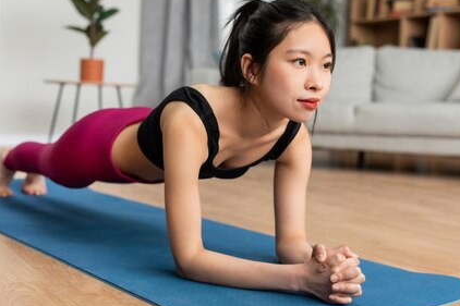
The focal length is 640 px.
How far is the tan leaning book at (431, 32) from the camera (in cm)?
524.6
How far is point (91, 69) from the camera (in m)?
4.19
